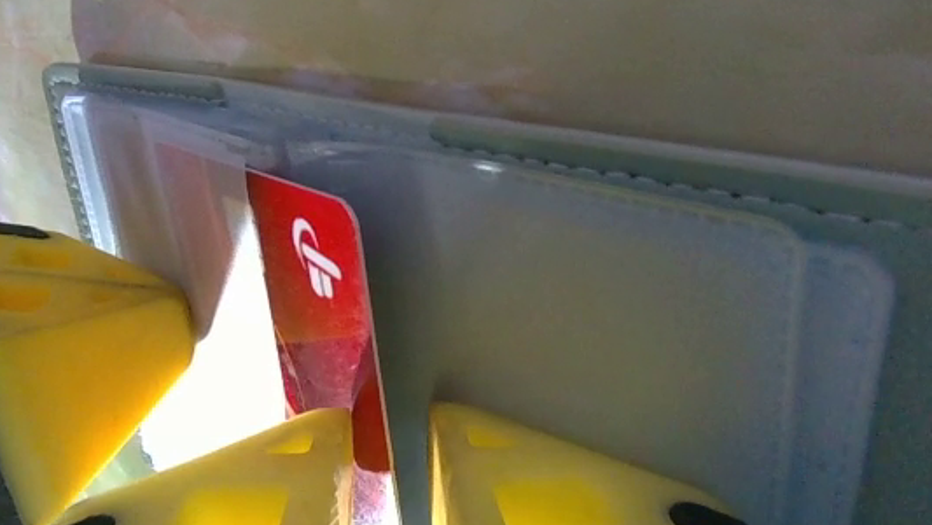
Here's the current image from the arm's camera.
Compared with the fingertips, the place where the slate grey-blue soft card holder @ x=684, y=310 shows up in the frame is higher.
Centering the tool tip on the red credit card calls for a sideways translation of 1 centimeter to the left.
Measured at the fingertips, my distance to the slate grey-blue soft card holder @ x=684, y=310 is 4 centimeters.
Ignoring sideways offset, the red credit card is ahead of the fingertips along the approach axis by 1 centimeter.
